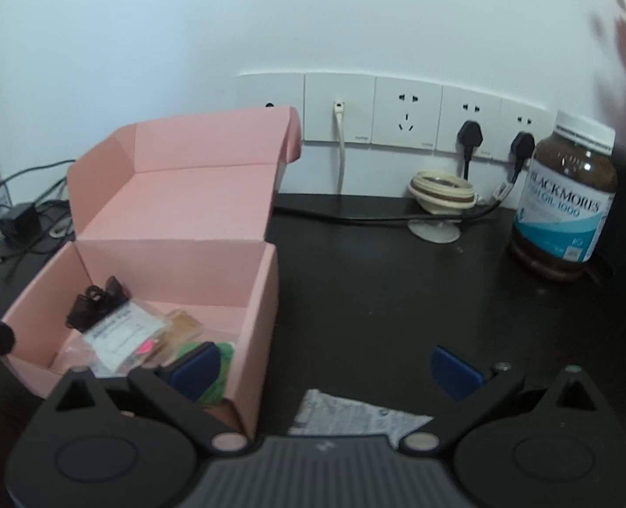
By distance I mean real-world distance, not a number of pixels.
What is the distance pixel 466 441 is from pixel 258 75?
41.4cm

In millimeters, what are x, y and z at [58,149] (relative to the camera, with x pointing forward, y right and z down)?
(412, -441, -185)

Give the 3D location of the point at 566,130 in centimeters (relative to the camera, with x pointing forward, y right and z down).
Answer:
(21.7, 23.3, -11.9)

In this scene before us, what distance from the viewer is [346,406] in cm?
16.6

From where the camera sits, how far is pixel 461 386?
0.093m

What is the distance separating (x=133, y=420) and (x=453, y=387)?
9.7 centimetres

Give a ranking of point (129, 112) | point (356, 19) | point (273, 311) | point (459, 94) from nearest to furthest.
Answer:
point (273, 311), point (356, 19), point (459, 94), point (129, 112)

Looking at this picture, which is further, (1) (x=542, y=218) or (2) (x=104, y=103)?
(2) (x=104, y=103)

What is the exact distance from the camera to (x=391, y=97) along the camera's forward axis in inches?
14.21

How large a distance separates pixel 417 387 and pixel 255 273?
132 millimetres

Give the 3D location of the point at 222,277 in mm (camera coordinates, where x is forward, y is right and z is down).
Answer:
(226, -64, 17)

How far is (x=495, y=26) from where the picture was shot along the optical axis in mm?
293

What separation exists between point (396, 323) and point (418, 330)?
0.69 inches

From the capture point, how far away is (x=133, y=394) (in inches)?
2.97

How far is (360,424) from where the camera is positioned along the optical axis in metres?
0.152

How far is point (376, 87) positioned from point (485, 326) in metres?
0.298

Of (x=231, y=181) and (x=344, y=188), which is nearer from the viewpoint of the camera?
(x=231, y=181)

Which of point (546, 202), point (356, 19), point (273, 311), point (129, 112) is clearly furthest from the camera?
point (129, 112)

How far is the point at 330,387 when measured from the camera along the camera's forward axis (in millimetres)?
185

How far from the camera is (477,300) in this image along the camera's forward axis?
0.247 m

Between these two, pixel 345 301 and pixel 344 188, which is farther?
pixel 344 188

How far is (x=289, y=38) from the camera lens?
0.335 metres

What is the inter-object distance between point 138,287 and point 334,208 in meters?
0.242
